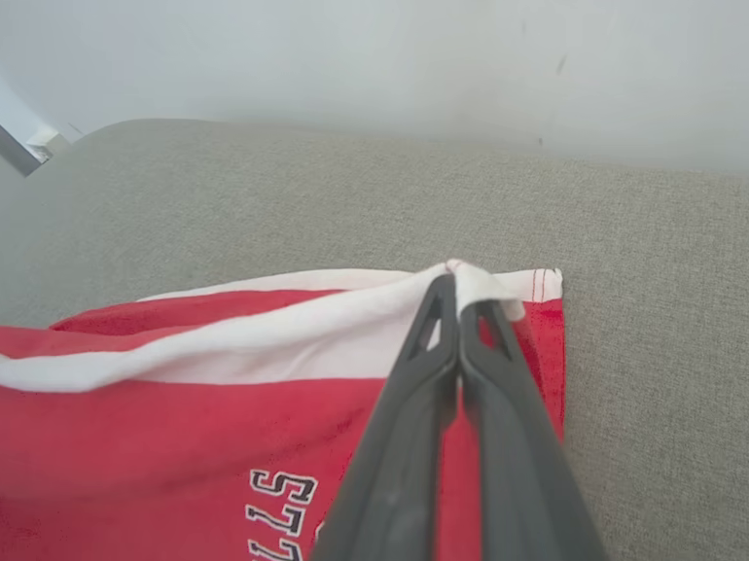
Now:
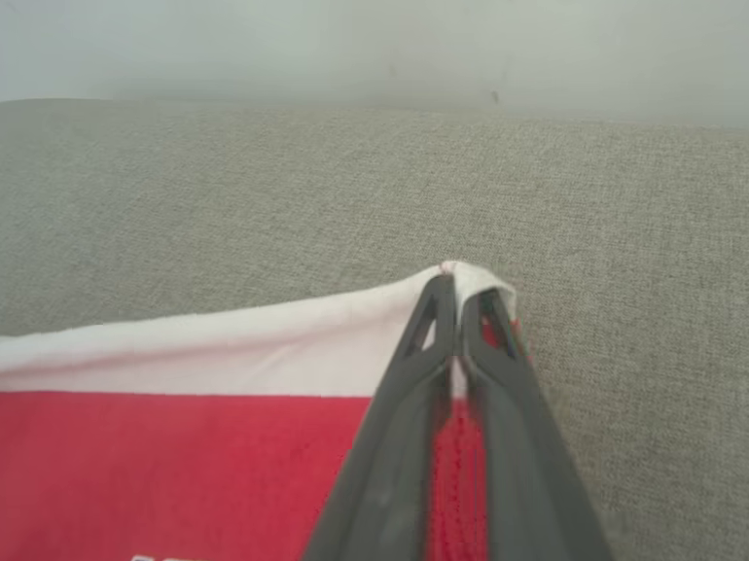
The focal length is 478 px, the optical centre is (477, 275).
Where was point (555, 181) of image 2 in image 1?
[588, 200]
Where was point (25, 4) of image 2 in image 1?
[169, 43]
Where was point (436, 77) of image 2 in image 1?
[495, 123]
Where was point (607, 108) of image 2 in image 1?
[625, 155]
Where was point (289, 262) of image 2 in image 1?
[414, 240]
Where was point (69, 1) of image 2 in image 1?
[208, 44]
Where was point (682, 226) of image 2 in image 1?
[667, 229]
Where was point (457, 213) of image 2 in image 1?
[524, 216]
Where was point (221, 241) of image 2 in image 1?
[365, 226]
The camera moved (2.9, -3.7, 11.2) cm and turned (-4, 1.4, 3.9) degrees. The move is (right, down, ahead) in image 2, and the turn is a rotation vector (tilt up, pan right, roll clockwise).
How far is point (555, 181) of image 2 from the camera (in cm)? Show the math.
Match in image 1: (588, 200)
Lens distortion: small
Corrected for the turn = (588, 200) rotated by (4, -1.4, -3.9) degrees = (571, 159)
Disparity in y = 159 - 181 = -22 px
Pixels from centre = 159 - 275 = -116 px
Depth = (focal length * move down - pixels from centre * move ahead) / disparity = (478 * (-3.7) - (-116) * 11.2) / (-22) = (-1768.6 - (-1299.2)) / (-22) = -469.4 / (-22) = 21.3 cm
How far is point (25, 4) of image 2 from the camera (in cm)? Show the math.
Match in image 1: (169, 43)
Lens distortion: too large to triangulate
Depth ~ 47.2 cm
